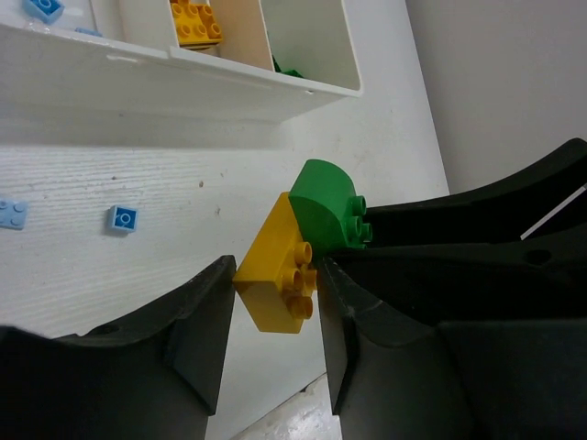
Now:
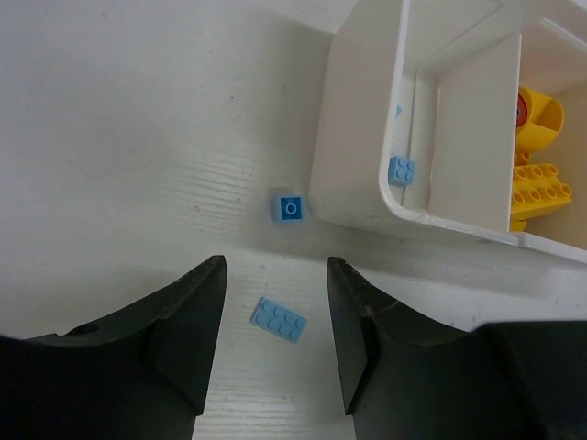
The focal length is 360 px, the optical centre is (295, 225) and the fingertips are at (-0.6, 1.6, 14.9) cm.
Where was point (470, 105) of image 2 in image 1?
out of view
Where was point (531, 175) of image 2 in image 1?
[187, 12]
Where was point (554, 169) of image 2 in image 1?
[210, 9]
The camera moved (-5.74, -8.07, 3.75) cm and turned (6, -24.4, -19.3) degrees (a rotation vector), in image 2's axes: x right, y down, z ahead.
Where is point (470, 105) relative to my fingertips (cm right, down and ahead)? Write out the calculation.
Match in image 1: out of view, so can't triangulate
Estimated depth ~ 23.5 cm
Right of the camera ~ 11.6 cm
Down from the camera ~ -7.9 cm
Offset = (right, down, depth) - fingertips = (11.6, -7.9, 23.5) - (-0.6, 1.6, 14.9) = (12.2, -9.5, 8.6) cm
Between the fingers? no
